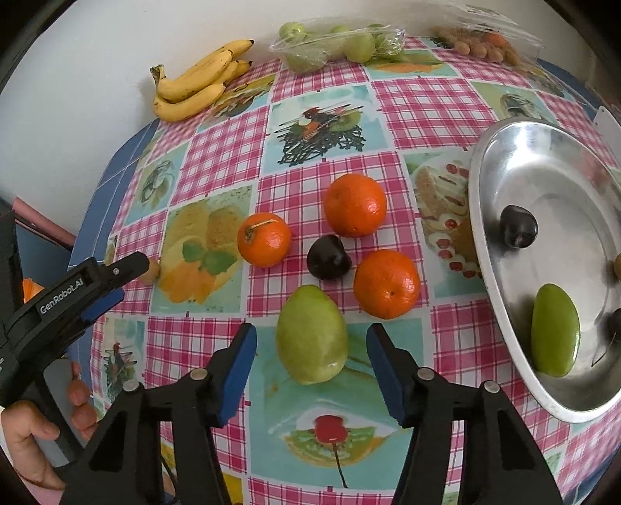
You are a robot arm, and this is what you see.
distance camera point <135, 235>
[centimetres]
25.0 cm
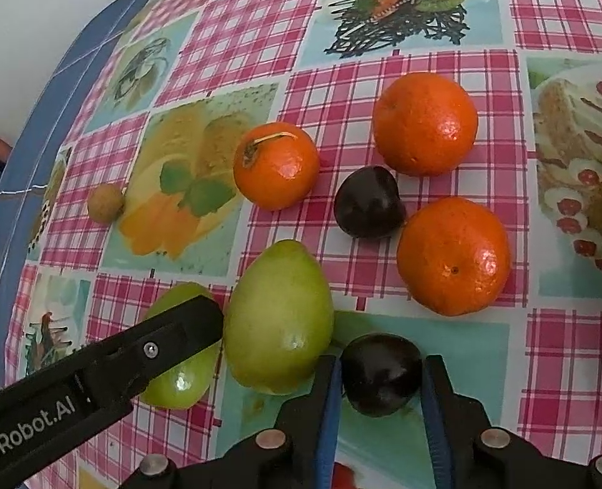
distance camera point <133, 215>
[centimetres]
22.9 cm
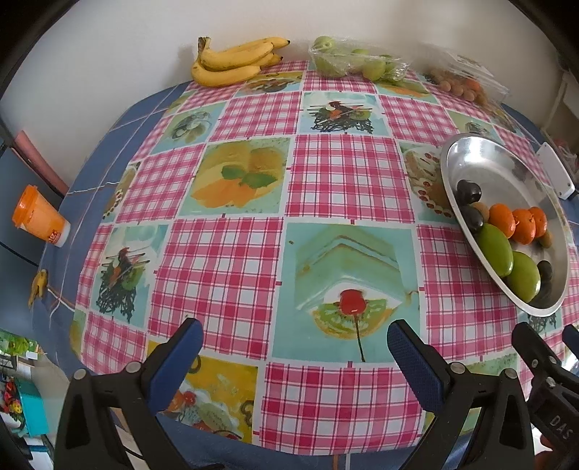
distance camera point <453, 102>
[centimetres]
25.8 cm
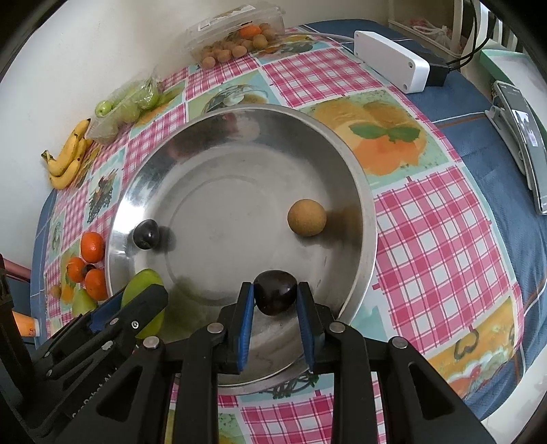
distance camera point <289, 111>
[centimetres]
14.7 cm
